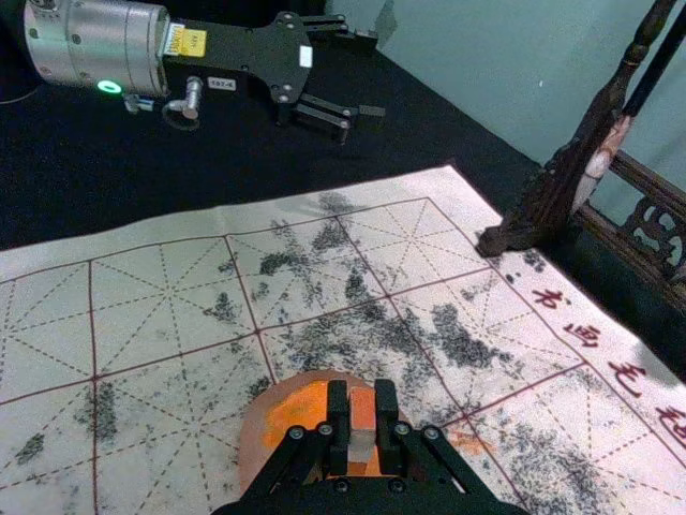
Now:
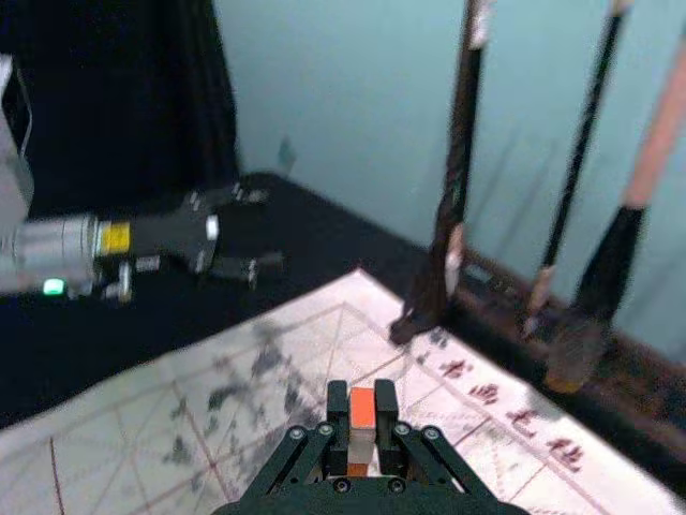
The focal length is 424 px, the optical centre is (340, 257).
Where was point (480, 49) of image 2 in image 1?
out of view
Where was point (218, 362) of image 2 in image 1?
[276, 226]
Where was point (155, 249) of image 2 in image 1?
[234, 65]
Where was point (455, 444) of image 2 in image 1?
[540, 380]
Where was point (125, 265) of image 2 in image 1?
[195, 81]
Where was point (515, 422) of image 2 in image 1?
[617, 374]
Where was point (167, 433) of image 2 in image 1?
[212, 287]
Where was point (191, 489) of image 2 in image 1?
[230, 350]
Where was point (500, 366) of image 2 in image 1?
[605, 310]
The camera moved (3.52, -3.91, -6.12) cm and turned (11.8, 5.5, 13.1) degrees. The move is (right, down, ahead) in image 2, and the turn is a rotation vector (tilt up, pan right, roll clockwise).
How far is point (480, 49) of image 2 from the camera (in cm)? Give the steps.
In image 1: out of view, so can't triangulate
Depth by eye ≈ 28.0 cm
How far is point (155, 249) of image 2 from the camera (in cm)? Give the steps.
In image 1: (234, 65)
Lens distortion: small
Without the rotation = (234, 65) rotated by (-11.8, -5.5, -13.1) degrees = (168, 189)
Parallax in y = 189 - 249 = -60 px
Pixels from centre = 189 - 257 = -68 px
Depth = (focal length × move down - pixels from centre × move ahead) / parallax = (424 × (-3.91) - (-68) × (-6.12)) / (-60) = (-1657.84 - 416.16) / (-60) = -2074 / (-60) = 34.6 cm
